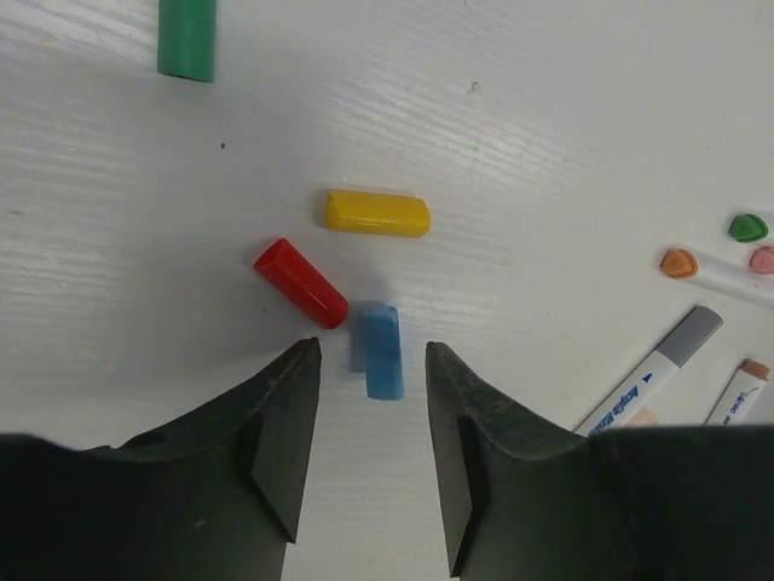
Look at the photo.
**Question:** Guess the length of the yellow cylindrical cap at column 376, row 213. I need it in cm. Tell me briefly.
**Answer:** It's 3.2 centimetres long.

**Question:** Whats the length of the small blue cylindrical plastic cap at column 381, row 351
I need it in cm. Tell me briefly.
**Answer:** Probably 3.3 centimetres.

**Question:** Determine the physical width of the yellow cylindrical cap at column 376, row 213. I need it in cm. Tell me briefly.
**Answer:** Probably around 1.2 centimetres.

**Question:** What gripper opening do I need for the small blue cylindrical plastic cap at column 381, row 351, in cm? Tell me briefly.
**Answer:** 1.2 centimetres

**Question:** What's the as-the-crow-flies distance from the small blue cylindrical plastic cap at column 381, row 351 to the green cylindrical cap at column 188, row 40, in cm? Tell me briefly.
**Answer:** That's roughly 10.3 centimetres.

**Question:** what is distance between the red cylindrical cap at column 300, row 282 and the yellow cylindrical cap at column 376, row 213
I need it in cm. Tell me briefly.
**Answer:** Roughly 3.0 centimetres.

